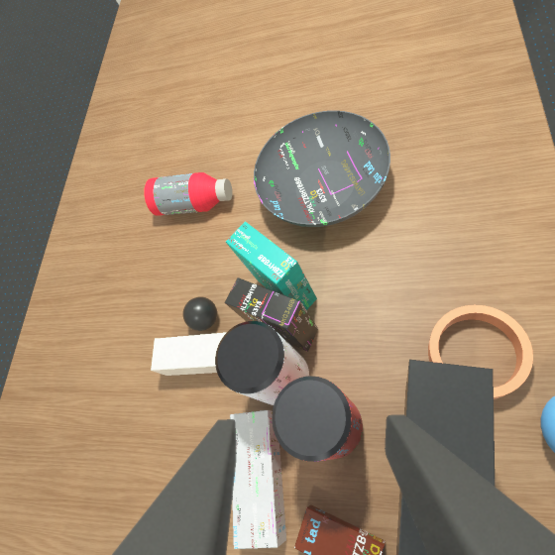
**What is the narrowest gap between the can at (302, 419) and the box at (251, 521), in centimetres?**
Around 2.7 centimetres.

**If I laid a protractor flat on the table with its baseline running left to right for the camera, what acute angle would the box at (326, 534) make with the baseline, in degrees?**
Around 21°.

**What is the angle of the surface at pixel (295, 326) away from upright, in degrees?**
Around 0°.

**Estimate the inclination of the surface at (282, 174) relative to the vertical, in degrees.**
Around 57°.

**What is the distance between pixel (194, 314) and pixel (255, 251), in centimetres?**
Around 12.7 centimetres.

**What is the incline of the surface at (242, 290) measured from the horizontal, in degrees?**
Around 0°.

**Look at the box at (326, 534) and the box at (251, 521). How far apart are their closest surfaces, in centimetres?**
Around 1.3 centimetres.

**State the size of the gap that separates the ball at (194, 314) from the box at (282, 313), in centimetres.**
Around 4.6 centimetres.

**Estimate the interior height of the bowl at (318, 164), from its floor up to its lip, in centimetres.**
Around 4.5 centimetres.

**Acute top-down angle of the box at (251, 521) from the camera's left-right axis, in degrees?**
Around 85°.

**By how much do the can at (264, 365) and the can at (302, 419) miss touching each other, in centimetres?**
Around 1.0 centimetres.

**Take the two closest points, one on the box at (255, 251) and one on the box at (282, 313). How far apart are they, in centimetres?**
Around 0.4 centimetres.

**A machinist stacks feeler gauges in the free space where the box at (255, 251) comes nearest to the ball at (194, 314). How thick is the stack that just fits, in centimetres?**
Around 6.1 centimetres.

